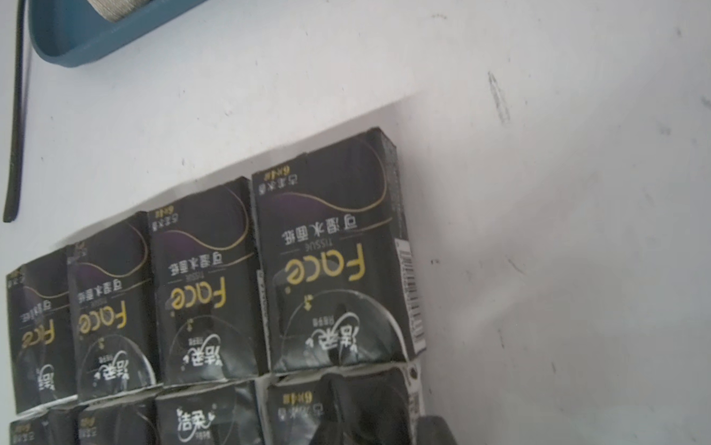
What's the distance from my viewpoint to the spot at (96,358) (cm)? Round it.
I'd say 14 cm.
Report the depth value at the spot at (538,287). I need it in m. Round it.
Its depth is about 0.10 m.
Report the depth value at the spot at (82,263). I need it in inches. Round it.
6 in from the camera.
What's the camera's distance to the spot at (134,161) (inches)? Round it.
About 7 in.
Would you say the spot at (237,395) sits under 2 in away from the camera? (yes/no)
no
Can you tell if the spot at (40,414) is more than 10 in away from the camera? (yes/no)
no
